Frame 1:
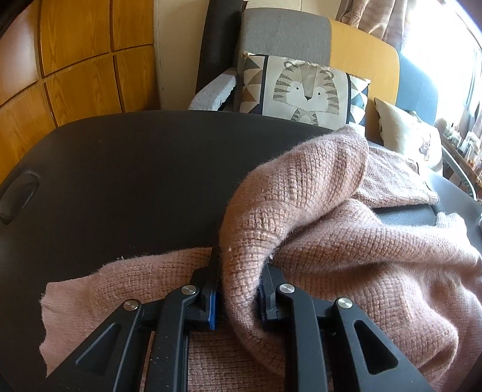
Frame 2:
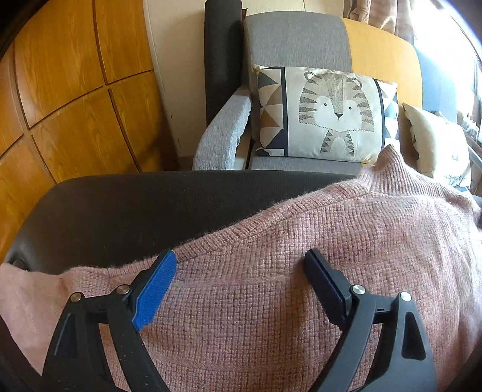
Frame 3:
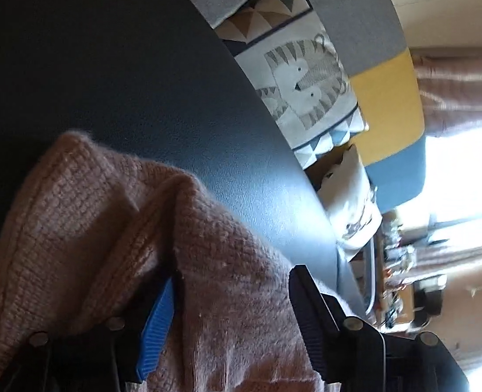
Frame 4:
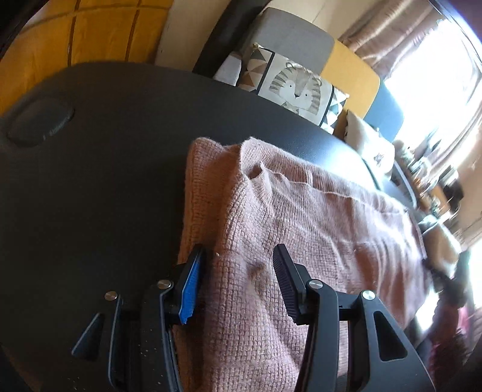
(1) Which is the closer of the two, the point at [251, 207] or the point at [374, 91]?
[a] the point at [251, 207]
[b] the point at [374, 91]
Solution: a
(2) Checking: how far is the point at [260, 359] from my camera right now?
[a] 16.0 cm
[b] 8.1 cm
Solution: b
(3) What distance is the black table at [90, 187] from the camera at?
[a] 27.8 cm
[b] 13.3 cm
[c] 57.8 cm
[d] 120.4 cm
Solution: b
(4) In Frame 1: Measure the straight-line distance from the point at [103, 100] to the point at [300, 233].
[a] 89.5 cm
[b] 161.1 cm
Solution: a
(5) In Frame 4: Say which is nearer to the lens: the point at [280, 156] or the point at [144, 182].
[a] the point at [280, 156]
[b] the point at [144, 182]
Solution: b
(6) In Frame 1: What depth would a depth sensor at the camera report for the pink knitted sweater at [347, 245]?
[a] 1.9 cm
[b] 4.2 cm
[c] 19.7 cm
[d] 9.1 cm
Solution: d
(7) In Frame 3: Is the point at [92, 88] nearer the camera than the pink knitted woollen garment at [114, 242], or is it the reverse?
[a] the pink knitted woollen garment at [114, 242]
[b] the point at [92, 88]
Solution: a
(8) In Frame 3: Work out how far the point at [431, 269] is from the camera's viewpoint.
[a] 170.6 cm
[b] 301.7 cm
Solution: a
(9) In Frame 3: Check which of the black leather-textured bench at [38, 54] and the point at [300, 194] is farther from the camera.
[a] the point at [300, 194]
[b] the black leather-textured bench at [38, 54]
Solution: a
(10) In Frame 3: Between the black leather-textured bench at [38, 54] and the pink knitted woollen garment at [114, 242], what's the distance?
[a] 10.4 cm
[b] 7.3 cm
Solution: a
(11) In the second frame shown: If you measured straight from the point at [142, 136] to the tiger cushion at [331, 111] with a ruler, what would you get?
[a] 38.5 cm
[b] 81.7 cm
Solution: b
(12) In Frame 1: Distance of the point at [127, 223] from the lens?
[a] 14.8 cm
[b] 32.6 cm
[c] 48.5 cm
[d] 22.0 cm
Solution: a
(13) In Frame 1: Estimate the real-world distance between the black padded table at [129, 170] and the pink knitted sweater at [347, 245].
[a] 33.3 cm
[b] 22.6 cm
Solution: b
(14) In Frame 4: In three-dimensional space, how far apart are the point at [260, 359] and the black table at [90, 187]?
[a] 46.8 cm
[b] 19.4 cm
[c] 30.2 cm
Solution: b
